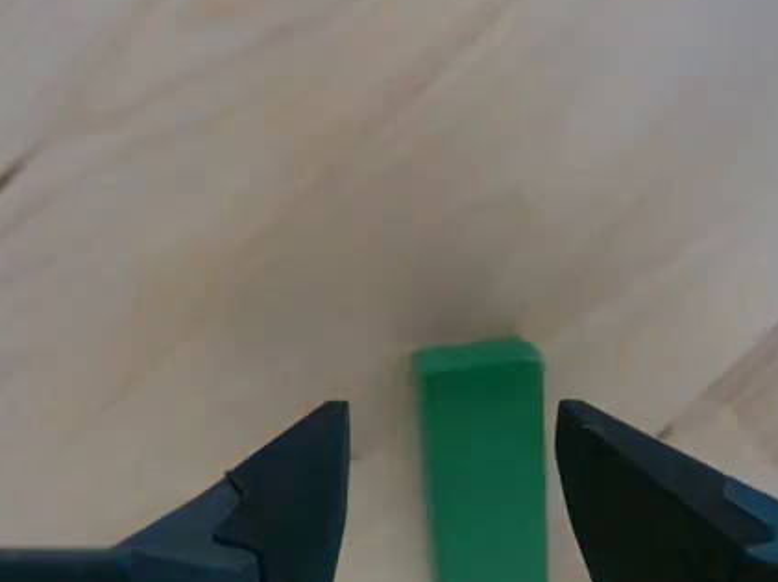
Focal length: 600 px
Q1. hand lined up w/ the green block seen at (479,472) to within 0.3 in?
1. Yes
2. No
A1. 2.

